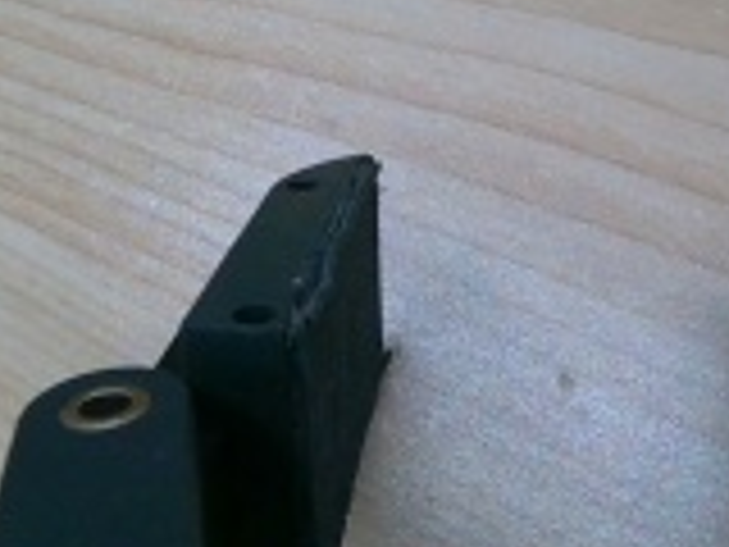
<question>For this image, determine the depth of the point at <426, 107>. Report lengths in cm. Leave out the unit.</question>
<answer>12.9</answer>
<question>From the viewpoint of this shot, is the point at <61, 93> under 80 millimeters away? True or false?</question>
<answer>false</answer>
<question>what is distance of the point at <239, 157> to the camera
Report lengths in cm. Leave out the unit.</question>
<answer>12.7</answer>
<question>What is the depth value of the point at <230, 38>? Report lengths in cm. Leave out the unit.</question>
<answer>13.8</answer>
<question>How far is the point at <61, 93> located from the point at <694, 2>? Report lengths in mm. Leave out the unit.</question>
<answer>87</answer>
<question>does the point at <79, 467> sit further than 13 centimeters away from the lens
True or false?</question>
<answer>false</answer>
